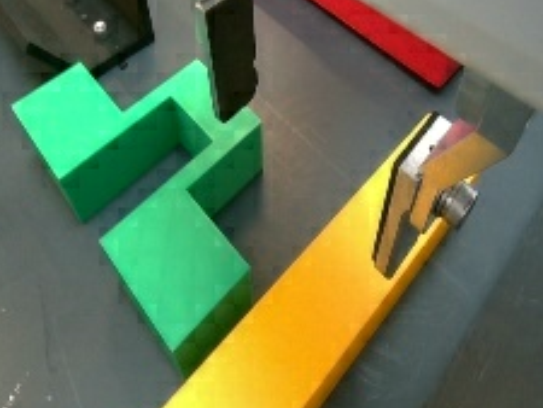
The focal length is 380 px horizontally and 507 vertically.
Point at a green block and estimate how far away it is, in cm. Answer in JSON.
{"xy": [191, 286], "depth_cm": 17.2}
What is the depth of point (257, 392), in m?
0.14
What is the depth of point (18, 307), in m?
0.20
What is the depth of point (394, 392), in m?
0.18
